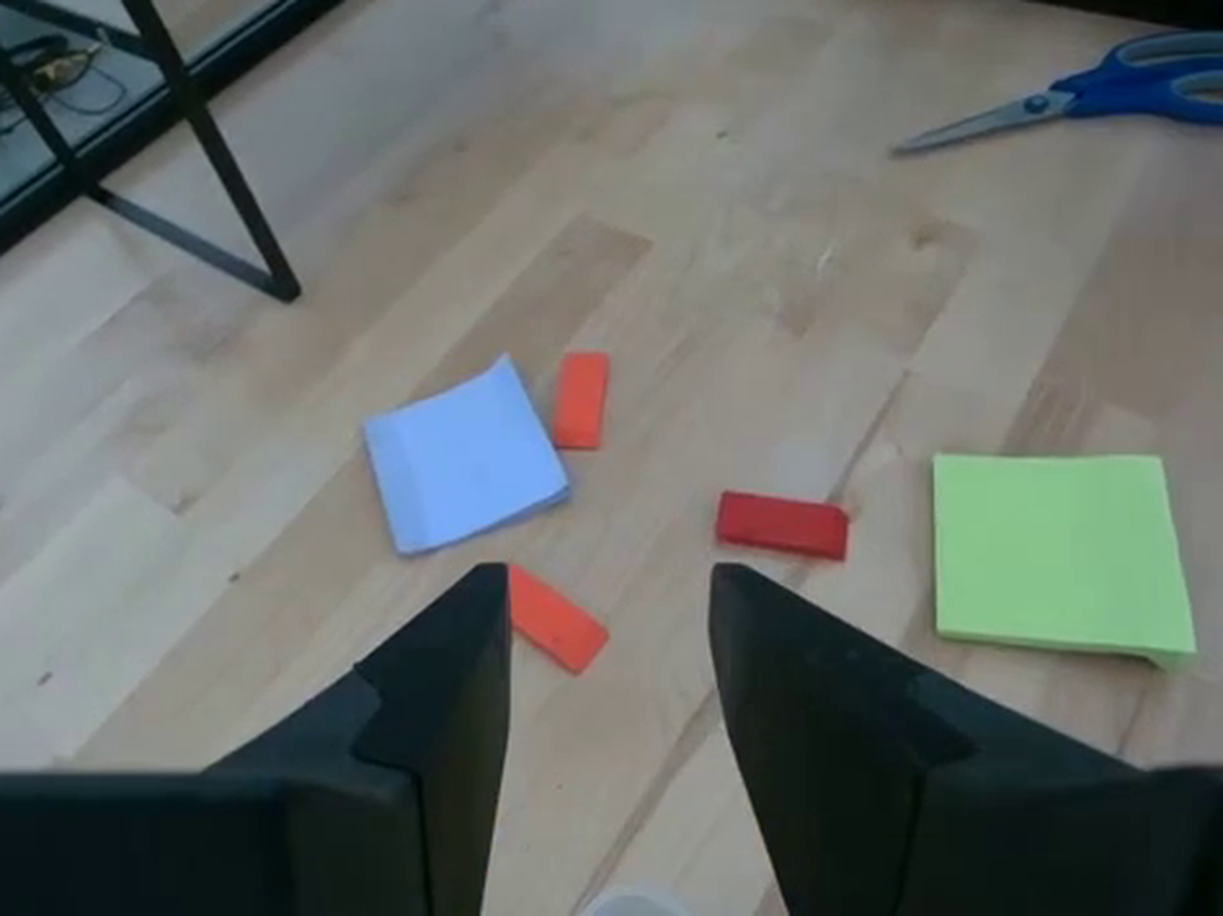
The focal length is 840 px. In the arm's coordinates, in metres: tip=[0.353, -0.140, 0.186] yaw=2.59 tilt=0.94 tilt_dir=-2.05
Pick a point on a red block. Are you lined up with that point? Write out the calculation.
Red block: pixel (775, 525)
Going straight down, the gripper lands at: (634, 852)
Error right in the picture: about 0.061 m
Error up in the picture: about 0.114 m
Picture right, in the arm's axes = (cos(yaw), sin(yaw)) = (cos(2.59), sin(2.59)) = (-0.852, 0.524)
Picture up, in the arm's axes = (-sin(yaw), cos(yaw)) = (-0.524, -0.852)
Move = error right * picture right + error up * picture up = 0.061 * (-0.852, 0.524) + 0.114 * (-0.524, -0.852) = (-0.112, -0.065) m
Goal = tip + move = (0.353, -0.140) + (-0.112, -0.065) = (0.241, -0.205) m
Distance to move = sqrt((-0.112)^2 + (-0.065)^2) = 0.129 m
Lined up (within 0.02 m)? 0.129 >= 0.02, so no
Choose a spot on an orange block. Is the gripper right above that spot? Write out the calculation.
Orange block: pixel (579, 390)
Going straight down, the gripper lands at: (634, 852)
Error right in the picture: about -0.012 m
Error up in the picture: about 0.190 m
Picture right, in the arm's axes = (cos(yaw), sin(yaw)) = (cos(2.59), sin(2.59)) = (-0.852, 0.524)
Picture up, in the arm's axes = (-sin(yaw), cos(yaw)) = (-0.524, -0.852)
Move = error right * picture right + error up * picture up = -0.012 * (-0.852, 0.524) + 0.190 * (-0.524, -0.852) = (-0.089, -0.168) m
Goal = tip + move = (0.353, -0.140) + (-0.089, -0.168) = (0.264, -0.308) m
Distance to move = sqrt((-0.089)^2 + (-0.168)^2) = 0.190 m
Lined up (within 0.02 m)? 0.190 >= 0.02, so no
